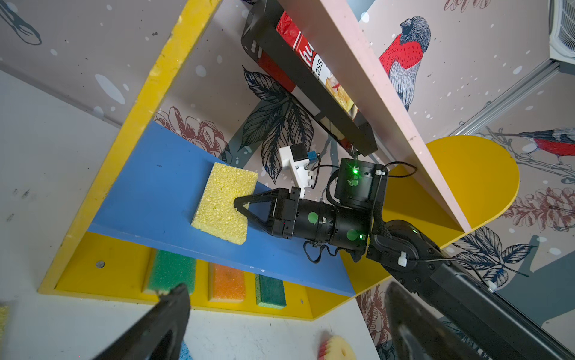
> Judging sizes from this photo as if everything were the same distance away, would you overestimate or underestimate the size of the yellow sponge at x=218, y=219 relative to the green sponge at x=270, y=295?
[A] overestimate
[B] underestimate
[A]
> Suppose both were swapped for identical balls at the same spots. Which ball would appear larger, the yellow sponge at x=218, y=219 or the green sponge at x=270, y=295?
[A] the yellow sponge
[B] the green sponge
[A]
